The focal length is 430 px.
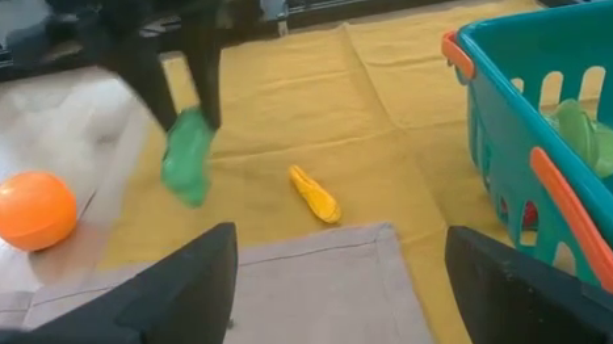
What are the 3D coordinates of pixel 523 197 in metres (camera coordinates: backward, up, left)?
(-0.200, -0.012, -0.102)

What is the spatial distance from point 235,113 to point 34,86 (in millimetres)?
308

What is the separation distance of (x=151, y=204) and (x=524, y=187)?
0.817 feet

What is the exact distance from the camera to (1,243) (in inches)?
12.14

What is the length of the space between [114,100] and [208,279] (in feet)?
1.44

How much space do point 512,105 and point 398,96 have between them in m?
0.21

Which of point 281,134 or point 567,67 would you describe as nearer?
point 567,67

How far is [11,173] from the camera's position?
381mm

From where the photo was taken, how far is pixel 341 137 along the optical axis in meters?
0.35

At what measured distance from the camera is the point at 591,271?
0.15 metres

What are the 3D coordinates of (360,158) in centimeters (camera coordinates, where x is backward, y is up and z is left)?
(-32.2, 1.0, -4.0)

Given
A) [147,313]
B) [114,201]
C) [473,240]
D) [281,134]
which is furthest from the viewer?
[281,134]

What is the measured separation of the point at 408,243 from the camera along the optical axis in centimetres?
25.3

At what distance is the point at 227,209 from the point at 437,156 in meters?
0.15

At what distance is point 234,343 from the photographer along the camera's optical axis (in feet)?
0.75

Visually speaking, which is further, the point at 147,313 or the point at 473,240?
the point at 473,240

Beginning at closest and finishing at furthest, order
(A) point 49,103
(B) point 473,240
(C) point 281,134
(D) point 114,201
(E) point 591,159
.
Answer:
(B) point 473,240, (E) point 591,159, (D) point 114,201, (C) point 281,134, (A) point 49,103

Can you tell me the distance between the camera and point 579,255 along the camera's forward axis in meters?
0.15

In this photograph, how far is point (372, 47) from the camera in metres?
0.46

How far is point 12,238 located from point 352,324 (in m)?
0.23

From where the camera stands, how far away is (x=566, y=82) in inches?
11.35

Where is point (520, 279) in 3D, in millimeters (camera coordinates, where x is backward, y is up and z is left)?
(-76, -19, -39)

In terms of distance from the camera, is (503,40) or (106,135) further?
(106,135)
